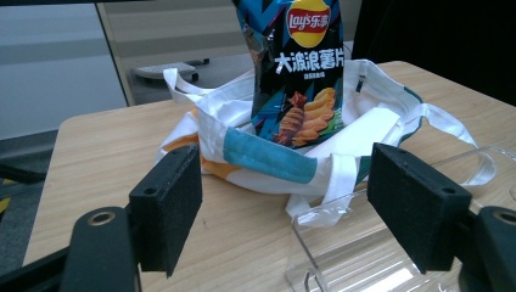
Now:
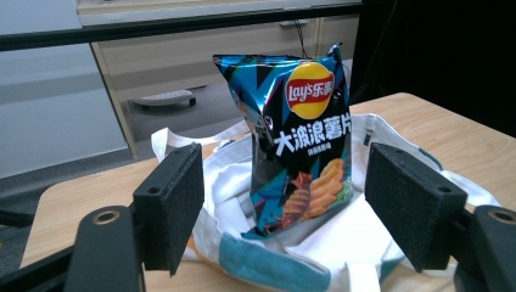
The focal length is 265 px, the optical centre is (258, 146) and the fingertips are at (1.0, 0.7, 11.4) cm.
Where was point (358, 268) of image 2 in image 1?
[340, 156]
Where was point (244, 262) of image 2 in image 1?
[245, 151]
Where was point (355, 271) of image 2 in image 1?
[338, 158]
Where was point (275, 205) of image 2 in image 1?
[273, 122]
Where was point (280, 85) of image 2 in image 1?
[282, 12]
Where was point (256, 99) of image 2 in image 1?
[260, 21]
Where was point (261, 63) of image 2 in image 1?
out of view
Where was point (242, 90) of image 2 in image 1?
[249, 14]
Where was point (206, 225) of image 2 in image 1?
[212, 130]
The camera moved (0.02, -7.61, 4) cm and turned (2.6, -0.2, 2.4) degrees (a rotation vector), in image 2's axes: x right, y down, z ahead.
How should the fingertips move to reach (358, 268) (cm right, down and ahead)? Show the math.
Match in image 1: (340, 156)
Lens distortion: small
Corrected for the turn = (340, 156) rotated by (-2.6, 0.2, -2.4) degrees = (342, 165)
Shift in y = 165 − 268 = -103 px
Pixels from centre = 165 − 146 = 19 px
Depth = (focal length × move down − pixels from centre × move ahead) ÷ shift = (265 × (-7.61) − 19 × 4) ÷ (-103) = (-2016.65 − 76) ÷ (-103) = -2092.65 ÷ (-103) = 20.3 cm
Right of the camera = (x − centre x) × depth ÷ focal length = (358 − 258) × 20.3 ÷ 265 = 7.7 cm
Down from the camera = (y − centre y) × depth ÷ focal length = (268 − 146) × 20.3 ÷ 265 = 9.3 cm
From the fingertips = (right, down, depth) − fingertips = (7.7, 9.3, 20.3) − (1.0, 0.7, 11.4) = (6.7, 8.6, 8.9) cm
Between the fingers? no
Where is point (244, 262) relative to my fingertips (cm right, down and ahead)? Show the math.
Match in image 1: (245, 151)
Lens distortion: small
Corrected for the turn = (245, 151) rotated by (-2.6, 0.2, -2.4) degrees = (246, 164)
Shift in y = 164 − 262 = -98 px
Pixels from centre = 164 − 146 = 18 px
Depth = (focal length × move down − pixels from centre × move ahead) ÷ shift = (265 × (-7.61) − 18 × 4) ÷ (-98) = (-2016.65 − 72) ÷ (-98) = -2088.65 ÷ (-98) = 21.3 cm
Right of the camera = (x − centre x) × depth ÷ focal length = (244 − 258) × 21.3 ÷ 265 = -1.1 cm
Down from the camera = (y − centre y) × depth ÷ focal length = (262 − 146) × 21.3 ÷ 265 = 9.3 cm
From the fingertips = (right, down, depth) − fingertips = (-1.1, 9.3, 21.3) − (1.0, 0.7, 11.4) = (-2.1, 8.6, 9.9) cm
Between the fingers? no
